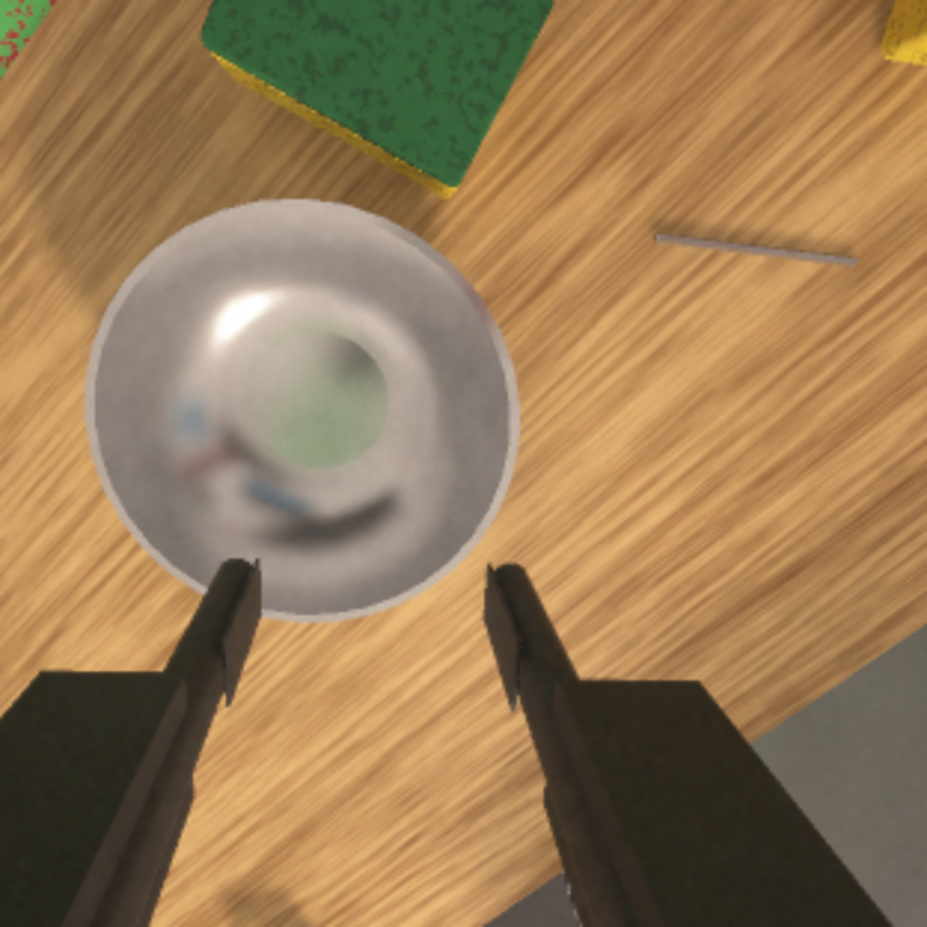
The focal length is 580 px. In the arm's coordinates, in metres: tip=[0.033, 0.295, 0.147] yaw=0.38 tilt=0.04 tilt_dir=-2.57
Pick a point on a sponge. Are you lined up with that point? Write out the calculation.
Sponge: at (369, 19)
Where the gripper would land: (387, 422)
Error right in the image: about -0.007 m
Error up in the image: about 0.125 m
Image right, in the arm's axes = (cos(yaw), sin(yaw)) = (cos(0.38), sin(0.38)) = (0.929, 0.371)
Image up, in the arm's axes = (-sin(yaw), cos(yaw)) = (-0.371, 0.929)
Move = error right * image right + error up * image up = -0.007 * (0.929, 0.371) + 0.125 * (-0.371, 0.929) = (-0.053, 0.114) m
Goal = tip + move = (0.033, 0.295) + (-0.053, 0.114) = (-0.020, 0.409) m
Length of the move = sqrt((-0.053)^2 + 0.114^2) = 0.126 m
Lined up (within 0.02 m)? 0.126 >= 0.02, so no
